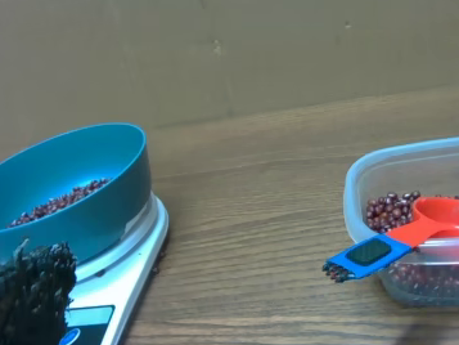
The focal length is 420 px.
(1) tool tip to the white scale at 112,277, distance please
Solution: The gap is 31 cm.
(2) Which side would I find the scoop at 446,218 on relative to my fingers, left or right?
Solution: Right, I think.
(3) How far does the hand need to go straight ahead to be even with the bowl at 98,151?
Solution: 32 cm or so.
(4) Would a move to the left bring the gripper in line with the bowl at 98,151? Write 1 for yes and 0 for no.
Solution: 1
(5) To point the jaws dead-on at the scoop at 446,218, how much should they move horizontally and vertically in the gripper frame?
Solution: Move the gripper 11 cm right and 11 cm down.
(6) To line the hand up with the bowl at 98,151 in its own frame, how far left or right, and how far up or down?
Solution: To line the gripper up with the bowl at 98,151 in its own frame, it should move 20 cm left and 15 cm down.
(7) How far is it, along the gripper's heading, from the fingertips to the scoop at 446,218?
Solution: Looks like 16 cm.
